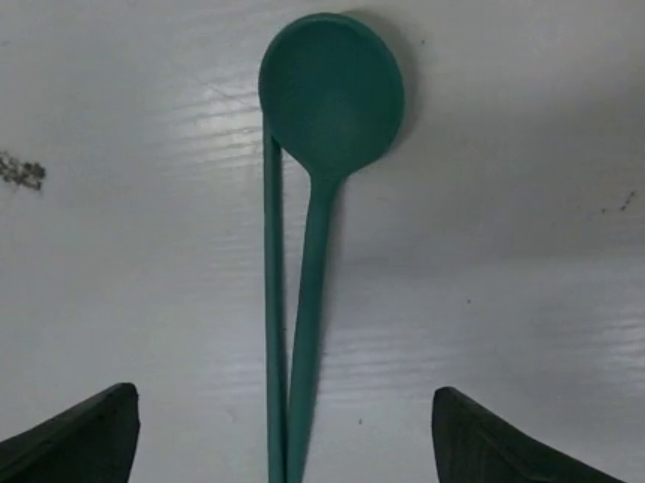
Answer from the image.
tool tip to the slender teal plastic utensil at pixel x=330, y=80 (mm): 85
